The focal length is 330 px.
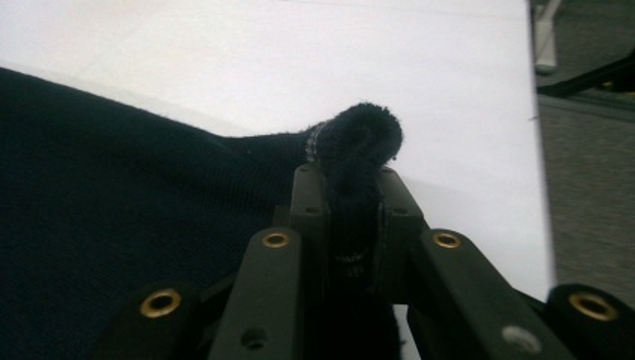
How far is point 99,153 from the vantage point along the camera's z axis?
17.1 cm

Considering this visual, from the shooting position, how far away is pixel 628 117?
1.058 metres

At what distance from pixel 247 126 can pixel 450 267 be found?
14.1 centimetres

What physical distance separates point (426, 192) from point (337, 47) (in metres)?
0.125

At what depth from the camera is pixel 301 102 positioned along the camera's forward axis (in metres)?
0.187

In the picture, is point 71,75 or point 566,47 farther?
point 566,47

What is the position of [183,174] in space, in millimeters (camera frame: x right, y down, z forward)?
(-62, -3, 153)

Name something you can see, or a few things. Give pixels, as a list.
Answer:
- garment [358,138]

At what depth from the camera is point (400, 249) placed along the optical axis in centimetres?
8.1

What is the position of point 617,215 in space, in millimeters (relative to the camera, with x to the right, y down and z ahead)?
(810, 92, 867)

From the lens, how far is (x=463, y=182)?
146 mm

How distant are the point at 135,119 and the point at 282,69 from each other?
9.1 cm

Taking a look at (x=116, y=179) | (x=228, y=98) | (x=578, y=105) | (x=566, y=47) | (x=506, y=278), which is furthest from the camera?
(x=566, y=47)

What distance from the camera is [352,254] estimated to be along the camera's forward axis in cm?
8.9

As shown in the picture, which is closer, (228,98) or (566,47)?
(228,98)

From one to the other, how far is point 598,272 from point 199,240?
3.298 ft

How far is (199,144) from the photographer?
0.161 m

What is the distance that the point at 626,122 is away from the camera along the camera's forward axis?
41.25 inches
